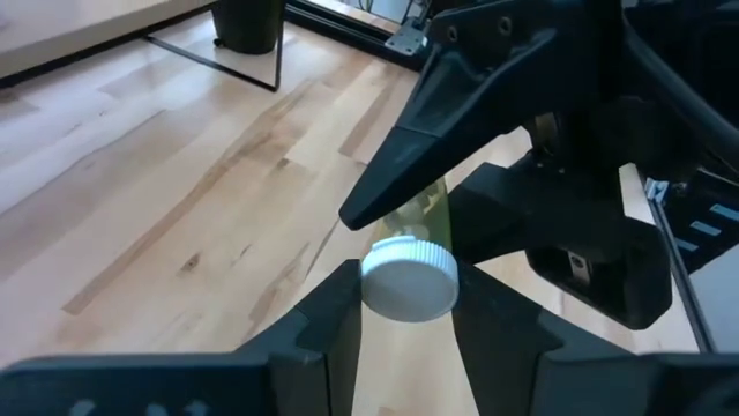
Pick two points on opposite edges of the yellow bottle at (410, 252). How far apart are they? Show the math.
Actual size ≈ 2.3 cm
Opposite edges: (364, 258), (450, 247)
Size in the image = √((450 - 364)² + (258 - 247)²) = 87 px
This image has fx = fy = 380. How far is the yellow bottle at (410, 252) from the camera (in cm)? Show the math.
Distance from the camera = focal length × actual size / size in the image = 380 × 2.3 / 87 = 10.0 cm
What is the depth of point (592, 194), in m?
0.126
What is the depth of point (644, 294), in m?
0.141
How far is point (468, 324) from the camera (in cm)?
8.8
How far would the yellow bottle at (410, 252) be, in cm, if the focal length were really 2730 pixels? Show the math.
Distance from the camera = focal length × actual size / size in the image = 2730 × 2.3 / 87 = 72.2 cm
